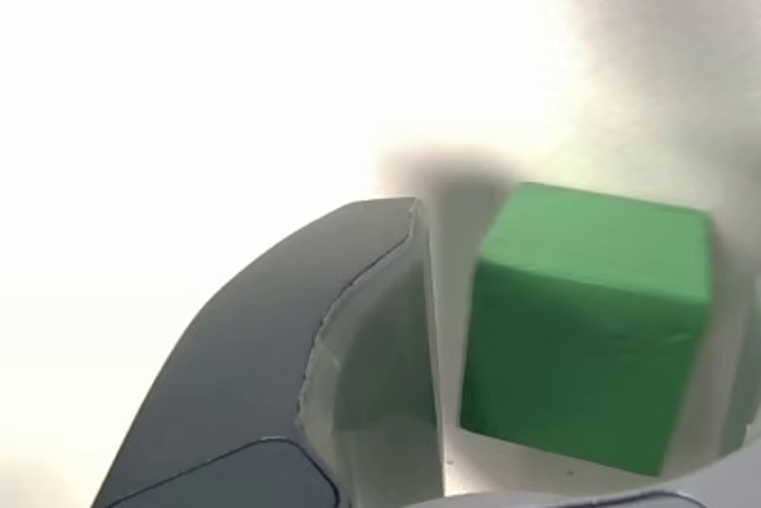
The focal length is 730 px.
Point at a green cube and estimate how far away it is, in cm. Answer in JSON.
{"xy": [593, 282], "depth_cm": 12.3}
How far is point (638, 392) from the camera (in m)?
0.128
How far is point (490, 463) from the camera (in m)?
0.197
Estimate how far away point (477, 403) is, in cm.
14.1
